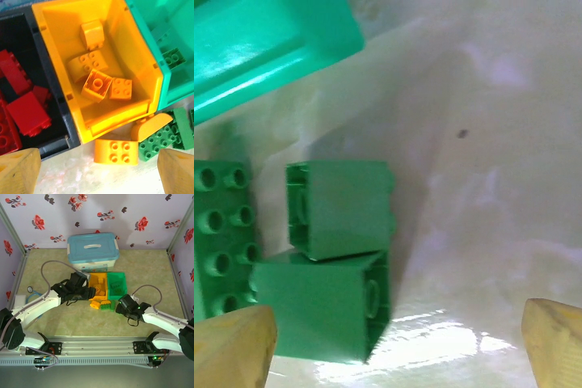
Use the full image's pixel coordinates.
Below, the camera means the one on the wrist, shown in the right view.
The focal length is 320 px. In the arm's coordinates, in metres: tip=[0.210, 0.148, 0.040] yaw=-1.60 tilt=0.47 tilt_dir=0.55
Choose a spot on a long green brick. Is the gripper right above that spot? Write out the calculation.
Long green brick: pixel (200, 234)
Going straight down, the gripper lands at: (420, 283)
Offset right in the image ≈ -0.075 m
Offset up in the image ≈ 0.023 m
Image right, in the arm's axes = (cos(yaw), sin(yaw)) = (cos(-1.60), sin(-1.60)) = (-0.029, -1.000)
Image up, in the arm's axes = (-sin(yaw), cos(yaw)) = (1.000, -0.029)
Move = offset right × image right + offset up × image up = -0.075 × (-0.029, -1.000) + 0.023 × (1.000, -0.029) = (0.025, 0.074) m
New position = tip + move = (0.210, 0.148) + (0.025, 0.074) = (0.235, 0.222) m
Distance to move = √(0.025² + 0.074²) = 0.078 m
Lined up (within 0.02 m)? 0.078 ≥ 0.02, so no
